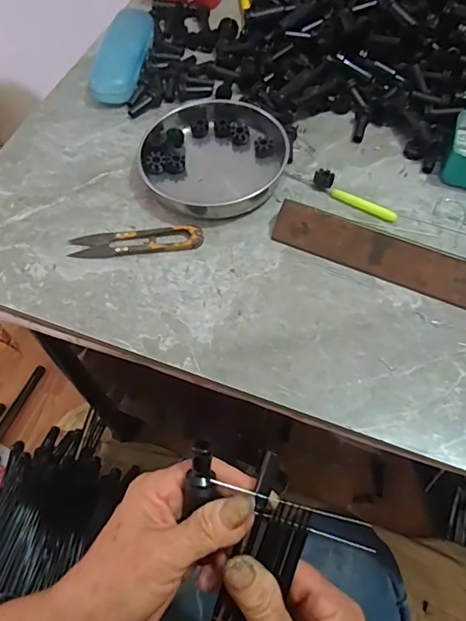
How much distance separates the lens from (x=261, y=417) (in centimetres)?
110.6

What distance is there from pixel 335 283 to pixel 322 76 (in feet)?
0.78

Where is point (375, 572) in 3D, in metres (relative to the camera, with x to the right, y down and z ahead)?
(0.134, 0.247, 0.471)

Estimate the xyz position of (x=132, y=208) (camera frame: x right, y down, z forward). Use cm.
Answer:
(-9.7, -9.8, 45.6)

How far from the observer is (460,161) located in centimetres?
44.7

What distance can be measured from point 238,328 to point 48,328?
0.16 meters

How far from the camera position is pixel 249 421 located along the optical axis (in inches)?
43.53

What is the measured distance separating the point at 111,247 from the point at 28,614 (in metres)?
0.28

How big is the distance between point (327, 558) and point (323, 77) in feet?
1.58

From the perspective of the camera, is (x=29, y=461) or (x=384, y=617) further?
(x=29, y=461)

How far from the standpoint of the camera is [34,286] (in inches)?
16.28

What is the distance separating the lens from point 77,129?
1.686ft

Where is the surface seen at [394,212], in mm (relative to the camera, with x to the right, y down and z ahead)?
(148, -90, 444)

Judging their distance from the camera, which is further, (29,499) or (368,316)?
(29,499)

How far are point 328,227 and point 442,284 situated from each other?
102 millimetres

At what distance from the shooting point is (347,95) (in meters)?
0.52

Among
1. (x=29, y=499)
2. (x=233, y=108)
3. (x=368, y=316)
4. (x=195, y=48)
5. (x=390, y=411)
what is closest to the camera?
(x=390, y=411)

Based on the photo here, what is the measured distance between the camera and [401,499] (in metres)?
1.07

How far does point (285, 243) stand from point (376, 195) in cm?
10.6

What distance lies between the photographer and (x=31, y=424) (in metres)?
1.16

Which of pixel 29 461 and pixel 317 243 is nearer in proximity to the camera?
pixel 317 243

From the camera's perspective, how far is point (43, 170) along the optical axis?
48.2 centimetres

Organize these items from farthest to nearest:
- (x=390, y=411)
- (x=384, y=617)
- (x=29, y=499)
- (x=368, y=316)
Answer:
1. (x=29, y=499)
2. (x=384, y=617)
3. (x=368, y=316)
4. (x=390, y=411)
